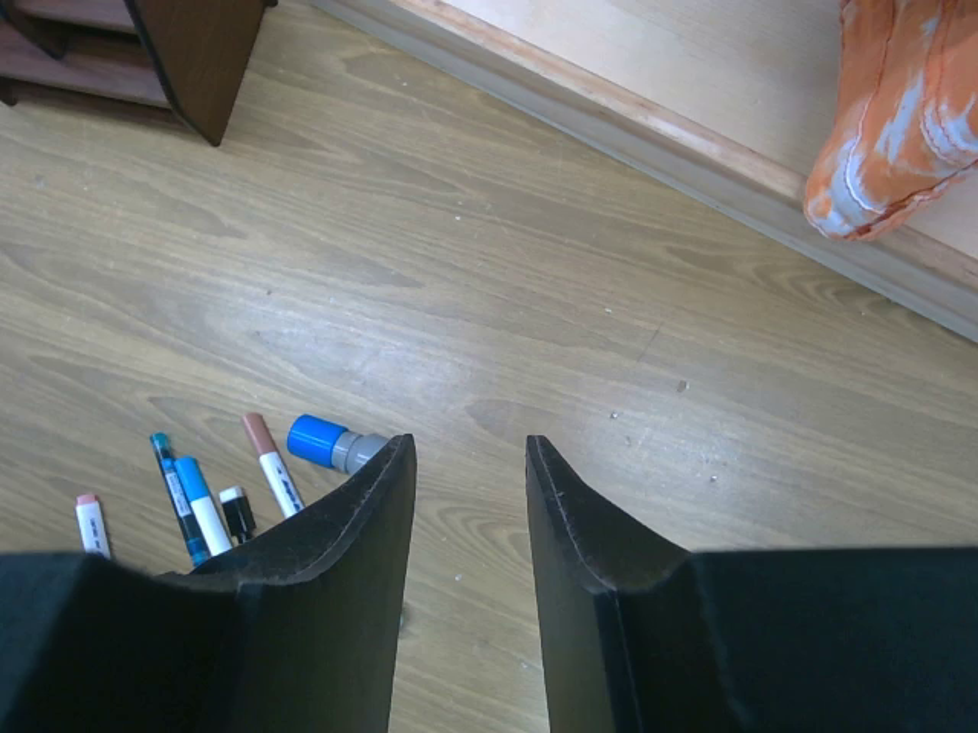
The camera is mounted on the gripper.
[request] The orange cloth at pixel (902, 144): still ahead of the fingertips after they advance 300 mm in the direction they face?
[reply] nope
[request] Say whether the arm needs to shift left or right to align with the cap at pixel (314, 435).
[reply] left
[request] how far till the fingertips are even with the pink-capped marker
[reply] approximately 110 mm
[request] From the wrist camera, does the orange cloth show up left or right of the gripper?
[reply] right
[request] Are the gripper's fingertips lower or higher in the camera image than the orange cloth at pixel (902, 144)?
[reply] lower
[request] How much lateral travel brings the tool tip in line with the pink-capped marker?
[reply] left by 269 mm
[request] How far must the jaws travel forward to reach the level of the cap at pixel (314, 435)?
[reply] approximately 126 mm
